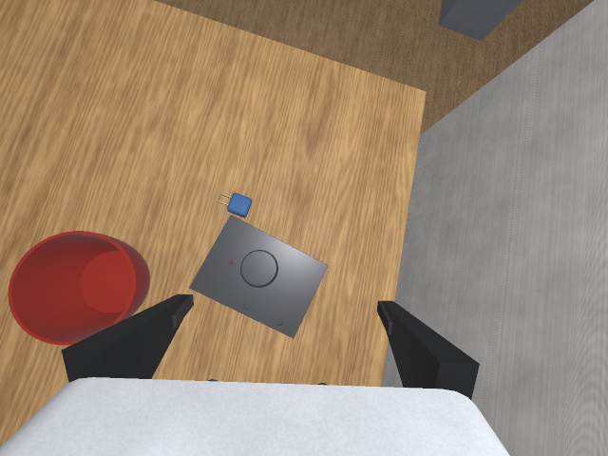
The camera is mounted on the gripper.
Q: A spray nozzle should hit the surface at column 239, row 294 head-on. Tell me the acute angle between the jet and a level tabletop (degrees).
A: 90
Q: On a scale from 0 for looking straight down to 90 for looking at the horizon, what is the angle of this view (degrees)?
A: 12
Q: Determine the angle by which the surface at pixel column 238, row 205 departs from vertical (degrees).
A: 90
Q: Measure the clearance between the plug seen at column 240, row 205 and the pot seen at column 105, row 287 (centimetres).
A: 13
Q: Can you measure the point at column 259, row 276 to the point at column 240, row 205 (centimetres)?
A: 11
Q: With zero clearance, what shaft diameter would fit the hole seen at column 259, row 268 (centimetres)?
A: 5
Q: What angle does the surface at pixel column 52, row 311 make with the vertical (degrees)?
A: 9
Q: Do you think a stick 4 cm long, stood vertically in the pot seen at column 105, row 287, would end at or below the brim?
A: Yes
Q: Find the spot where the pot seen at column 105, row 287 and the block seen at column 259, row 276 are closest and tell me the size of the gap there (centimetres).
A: 5
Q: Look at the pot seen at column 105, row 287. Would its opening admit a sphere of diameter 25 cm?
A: No
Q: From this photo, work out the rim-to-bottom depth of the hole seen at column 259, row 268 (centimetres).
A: 4
